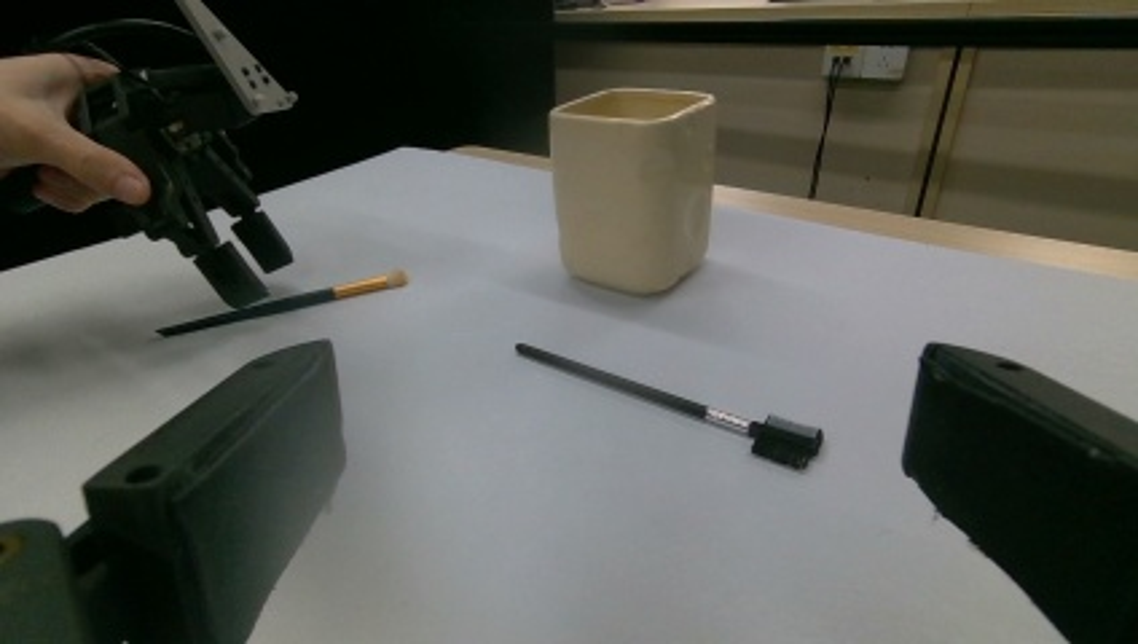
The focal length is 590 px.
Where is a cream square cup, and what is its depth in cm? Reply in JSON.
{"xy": [629, 132], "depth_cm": 31.1}
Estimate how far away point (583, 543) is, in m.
0.217
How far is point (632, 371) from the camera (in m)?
0.304
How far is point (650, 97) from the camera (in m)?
0.377
